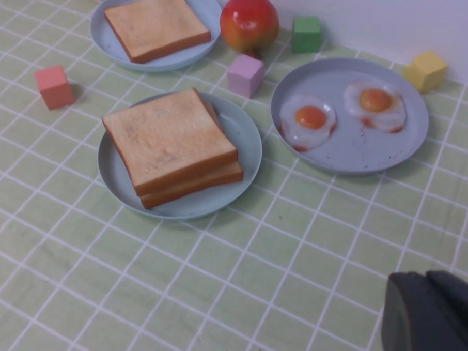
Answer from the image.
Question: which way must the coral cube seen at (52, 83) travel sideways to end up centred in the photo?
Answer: right

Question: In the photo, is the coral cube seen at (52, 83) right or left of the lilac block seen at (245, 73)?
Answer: left

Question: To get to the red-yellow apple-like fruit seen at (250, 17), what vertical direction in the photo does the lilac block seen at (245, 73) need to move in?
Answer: up

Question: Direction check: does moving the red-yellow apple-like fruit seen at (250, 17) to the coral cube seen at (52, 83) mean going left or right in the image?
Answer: left

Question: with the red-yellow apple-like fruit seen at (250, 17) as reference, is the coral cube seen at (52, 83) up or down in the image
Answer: down

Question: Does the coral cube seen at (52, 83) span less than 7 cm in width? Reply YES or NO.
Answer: YES

